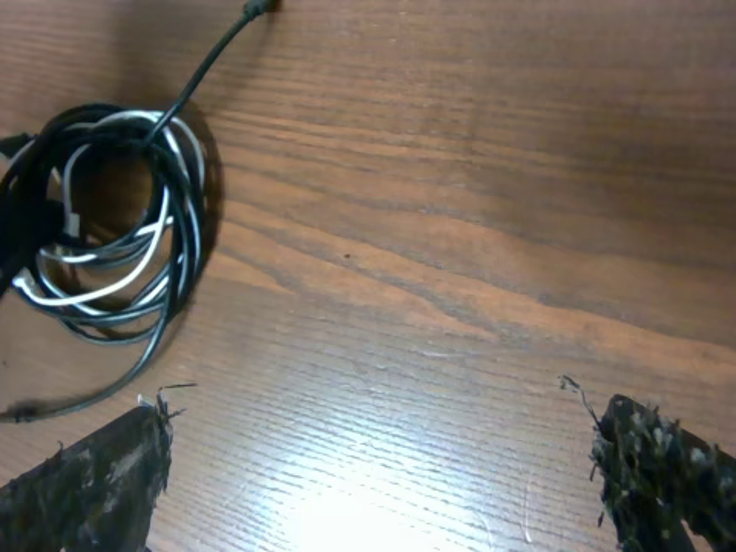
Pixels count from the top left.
Tell me which of the spot at <341, 408> and the spot at <722, 209> is more distant from the lens. -> the spot at <341, 408>
The spot at <657, 103> from the spot at <341, 408>, distance? -> 20.0 centimetres
From this vantage point, how far off is the spot at <657, 103>? -> 21.5 centimetres
distance camera the spot at <95, 154> -> 29.4 centimetres
